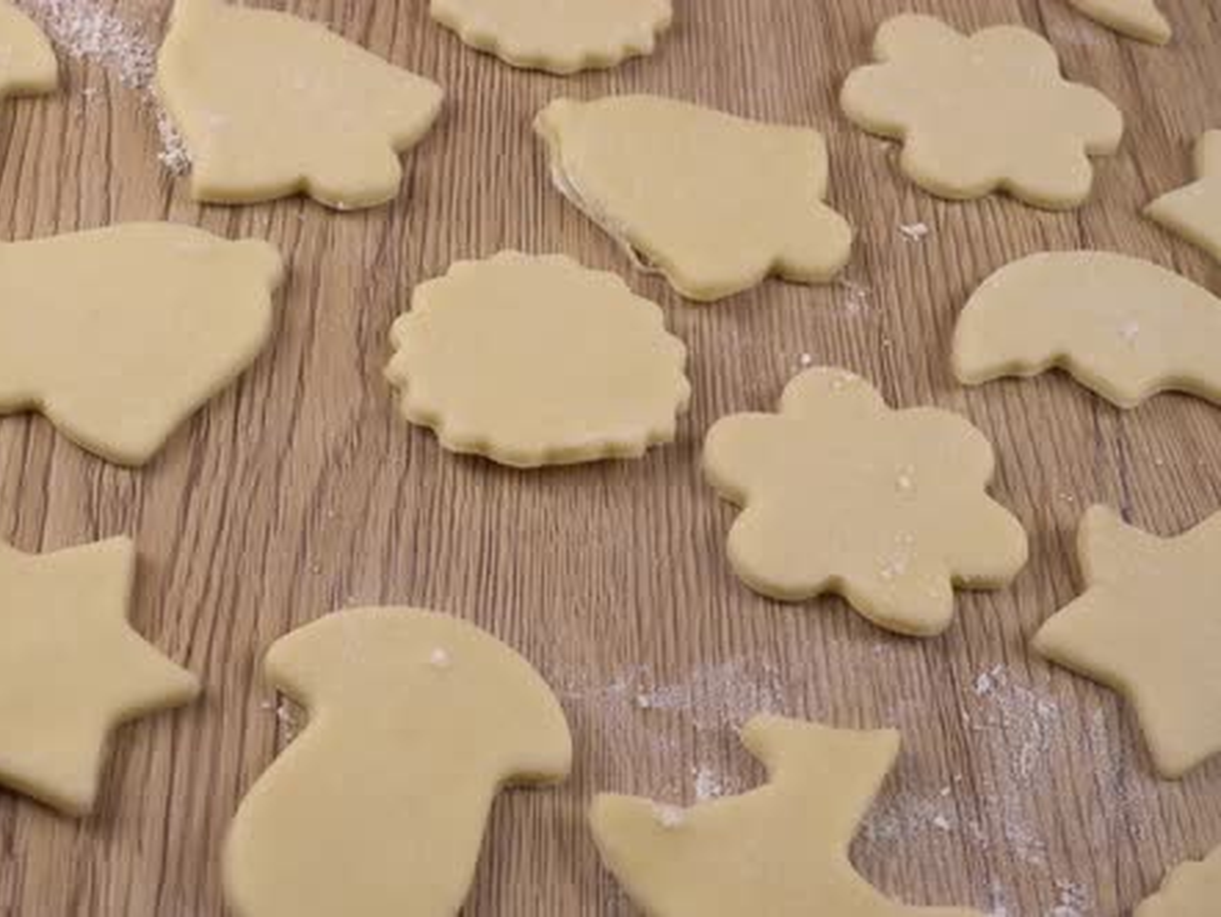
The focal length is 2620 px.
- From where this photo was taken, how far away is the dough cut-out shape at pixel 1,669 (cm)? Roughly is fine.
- 43 cm.
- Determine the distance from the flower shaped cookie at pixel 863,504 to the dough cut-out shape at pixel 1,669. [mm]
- 158 mm.
